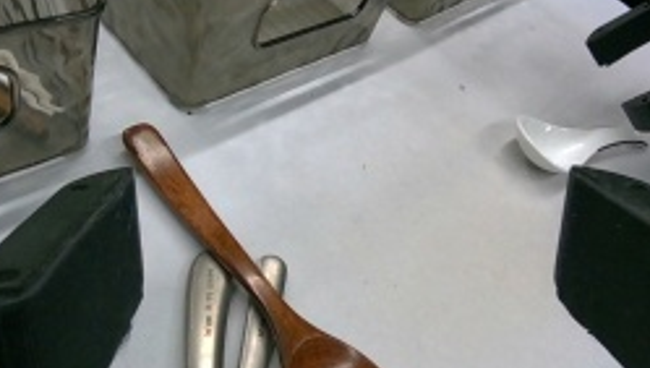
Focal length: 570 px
[INFO] the point at [458, 134] z-depth: 34.0 centimetres
[INFO] viewer distance to the point at [633, 194]: 8.7 centimetres
[INFO] more distant of the brown wooden spoon seen at [275, 317] / the white spoon seen at [559, 142]: the white spoon
[INFO] distance from camera to the point at [557, 95]: 40.4 centimetres
[INFO] the point at [395, 259] z distance from camera: 26.7 centimetres
[INFO] the white spoon seen at [559, 142] to the brown wooden spoon seen at [275, 317] dist: 23.3 centimetres
[INFO] distance camera to the point at [160, 79]: 27.6 centimetres
[INFO] depth of the point at [14, 353]: 6.3 centimetres
